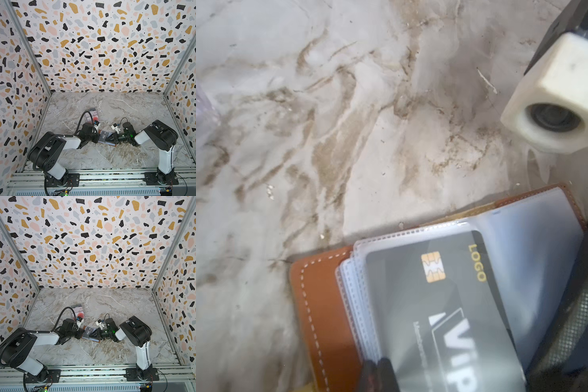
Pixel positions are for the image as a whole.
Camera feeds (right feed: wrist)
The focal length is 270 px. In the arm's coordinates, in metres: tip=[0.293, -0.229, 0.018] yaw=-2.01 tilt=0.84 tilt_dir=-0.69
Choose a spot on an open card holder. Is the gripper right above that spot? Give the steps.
Open card holder: pixel (322, 316)
Going straight down, the gripper lands at: (366, 376)
Error right in the image ≈ -0.019 m
Error up in the image ≈ 0.020 m
Image right, in the arm's axes = (cos(yaw), sin(yaw)) = (cos(-2.01), sin(-2.01)) = (-0.425, -0.905)
Image up, in the arm's axes = (-sin(yaw), cos(yaw)) = (0.905, -0.425)
Move = error right * image right + error up * image up = -0.019 * (-0.425, -0.905) + 0.020 * (0.905, -0.425) = (0.026, 0.009) m
New position = tip + move = (0.293, -0.229) + (0.026, 0.009) = (0.319, -0.220) m
Distance to move = sqrt(0.026^2 + 0.009^2) = 0.028 m
Lined up (within 0.02 m)? 0.028 >= 0.02, so no
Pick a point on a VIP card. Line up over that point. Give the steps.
VIP card: pixel (449, 333)
Going straight down, the gripper lands at: (366, 376)
Error right in the image ≈ 0.030 m
Error up in the image ≈ 0.014 m
Image right, in the arm's axes = (cos(yaw), sin(yaw)) = (cos(-2.01), sin(-2.01)) = (-0.425, -0.905)
Image up, in the arm's axes = (-sin(yaw), cos(yaw)) = (0.905, -0.425)
Move = error right * image right + error up * image up = 0.030 * (-0.425, -0.905) + 0.014 * (0.905, -0.425) = (0.000, -0.033) m
New position = tip + move = (0.293, -0.229) + (0.000, -0.033) = (0.293, -0.262) m
Distance to move = sqrt(0.000^2 + (-0.033)^2) = 0.033 m
Lined up before moving (within 0.02 m)? 0.033 >= 0.02, so no
